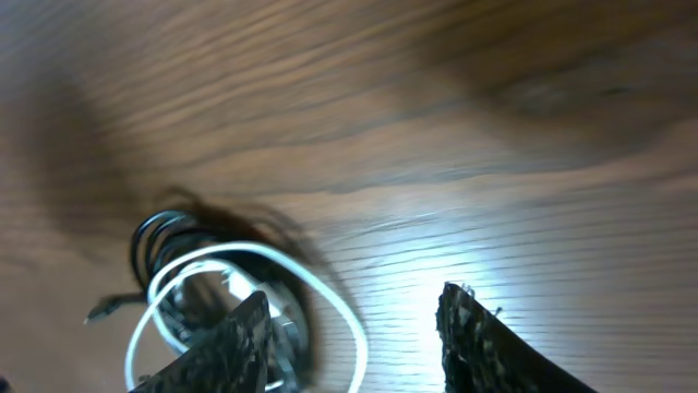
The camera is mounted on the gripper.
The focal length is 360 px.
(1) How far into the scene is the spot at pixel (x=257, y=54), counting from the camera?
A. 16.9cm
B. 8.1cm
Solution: A. 16.9cm
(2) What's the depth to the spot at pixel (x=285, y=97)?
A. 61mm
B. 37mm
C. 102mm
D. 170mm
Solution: D. 170mm
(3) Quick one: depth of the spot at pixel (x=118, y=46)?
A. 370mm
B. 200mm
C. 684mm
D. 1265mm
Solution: B. 200mm
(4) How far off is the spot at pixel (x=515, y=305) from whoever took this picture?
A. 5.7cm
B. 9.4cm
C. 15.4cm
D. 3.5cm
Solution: C. 15.4cm
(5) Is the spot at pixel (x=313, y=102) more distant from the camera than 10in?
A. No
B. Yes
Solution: A. No
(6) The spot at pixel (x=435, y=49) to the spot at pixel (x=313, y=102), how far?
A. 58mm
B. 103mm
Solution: A. 58mm
